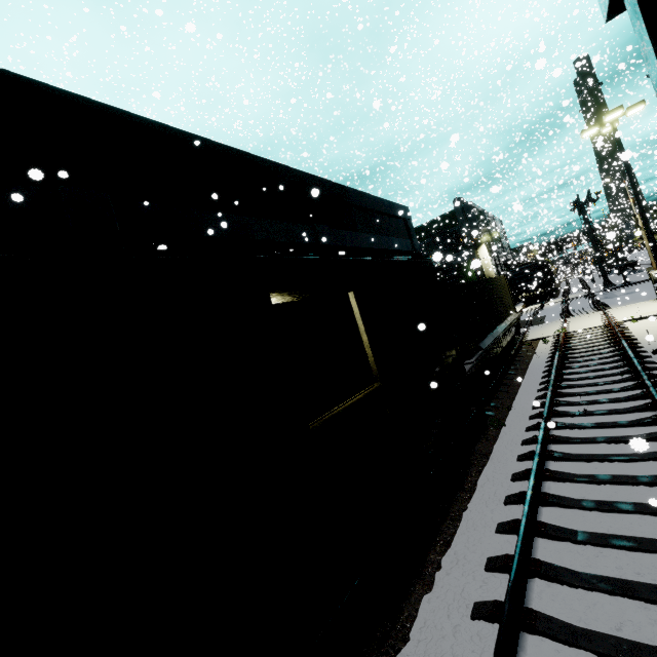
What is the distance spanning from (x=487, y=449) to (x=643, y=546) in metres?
3.98

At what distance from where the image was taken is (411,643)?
12.8 feet

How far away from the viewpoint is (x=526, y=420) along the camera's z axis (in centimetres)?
875

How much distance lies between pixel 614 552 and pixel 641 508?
3.23ft

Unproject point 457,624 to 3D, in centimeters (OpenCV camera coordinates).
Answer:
(152, 348, 386)

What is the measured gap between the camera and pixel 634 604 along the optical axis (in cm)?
347

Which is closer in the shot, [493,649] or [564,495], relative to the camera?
[493,649]

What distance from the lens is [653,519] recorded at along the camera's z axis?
4.43 metres

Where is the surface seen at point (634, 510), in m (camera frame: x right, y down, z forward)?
(4.30, 2.55, 4.61)

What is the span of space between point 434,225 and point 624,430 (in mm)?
38851

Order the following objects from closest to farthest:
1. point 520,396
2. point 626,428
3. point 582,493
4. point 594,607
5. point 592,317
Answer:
point 594,607, point 582,493, point 626,428, point 520,396, point 592,317

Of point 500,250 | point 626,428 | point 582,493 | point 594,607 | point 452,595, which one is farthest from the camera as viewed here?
point 500,250

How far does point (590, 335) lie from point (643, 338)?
9.82 feet

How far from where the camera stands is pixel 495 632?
141 inches

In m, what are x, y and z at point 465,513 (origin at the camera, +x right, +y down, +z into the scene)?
(2.46, 3.33, 5.90)

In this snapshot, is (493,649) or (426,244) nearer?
(493,649)

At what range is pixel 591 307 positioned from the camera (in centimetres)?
2458

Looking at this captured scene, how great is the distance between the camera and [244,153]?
1185 centimetres

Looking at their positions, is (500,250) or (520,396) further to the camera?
(500,250)

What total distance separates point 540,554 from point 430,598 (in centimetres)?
158

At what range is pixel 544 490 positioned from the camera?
5688mm

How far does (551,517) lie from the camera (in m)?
5.01

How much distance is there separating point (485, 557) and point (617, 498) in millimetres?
2313
